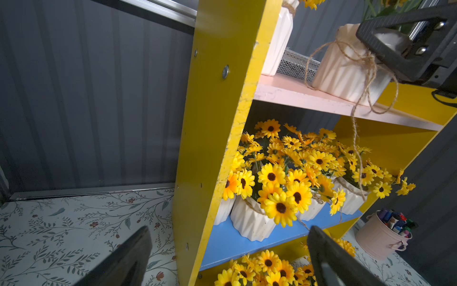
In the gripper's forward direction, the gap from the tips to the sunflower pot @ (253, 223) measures 13.1 cm.
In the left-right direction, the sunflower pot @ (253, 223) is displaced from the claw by 4.4 cm to the right.
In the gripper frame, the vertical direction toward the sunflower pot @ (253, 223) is down.
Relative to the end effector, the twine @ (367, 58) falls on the right.
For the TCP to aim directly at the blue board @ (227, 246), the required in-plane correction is 0.2 cm to the left and 19.3 cm down.
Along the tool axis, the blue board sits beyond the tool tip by 11.3 cm.
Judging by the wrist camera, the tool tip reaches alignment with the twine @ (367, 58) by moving up.
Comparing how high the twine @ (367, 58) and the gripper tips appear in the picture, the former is higher.
